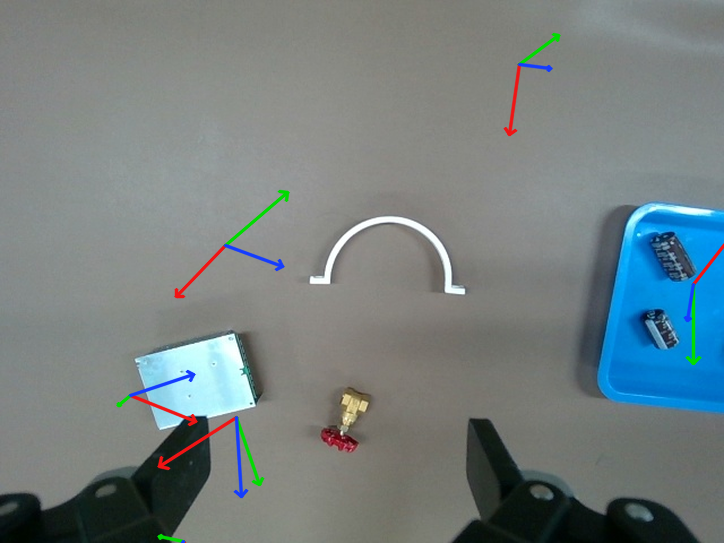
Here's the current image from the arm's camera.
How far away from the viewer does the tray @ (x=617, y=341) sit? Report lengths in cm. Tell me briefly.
Looks like 59.7 centimetres.

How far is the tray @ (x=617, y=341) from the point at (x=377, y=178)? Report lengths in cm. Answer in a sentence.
I get 39.5 centimetres.

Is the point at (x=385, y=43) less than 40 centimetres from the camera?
No.

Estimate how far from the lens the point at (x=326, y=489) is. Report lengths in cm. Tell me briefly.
Looks like 61.0 centimetres.

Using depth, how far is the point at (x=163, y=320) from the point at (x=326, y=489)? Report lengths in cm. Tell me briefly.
Around 32.1 centimetres.

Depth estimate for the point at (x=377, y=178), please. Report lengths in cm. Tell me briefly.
56.2 centimetres.

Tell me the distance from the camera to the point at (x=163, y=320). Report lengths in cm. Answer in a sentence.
I'd estimate 57.4 centimetres.

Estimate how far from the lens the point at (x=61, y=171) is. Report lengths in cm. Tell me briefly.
Depth: 54.7 centimetres.

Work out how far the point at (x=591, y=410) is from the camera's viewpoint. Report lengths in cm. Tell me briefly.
Roughly 60.9 centimetres.

